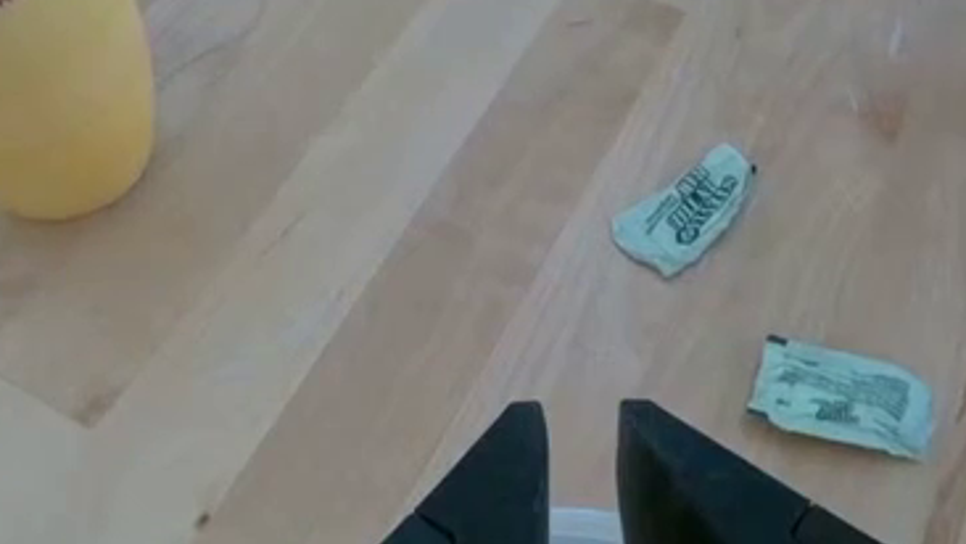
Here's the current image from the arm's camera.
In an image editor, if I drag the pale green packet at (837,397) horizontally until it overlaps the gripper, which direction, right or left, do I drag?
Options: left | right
left
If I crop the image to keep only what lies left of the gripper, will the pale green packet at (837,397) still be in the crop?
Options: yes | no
no
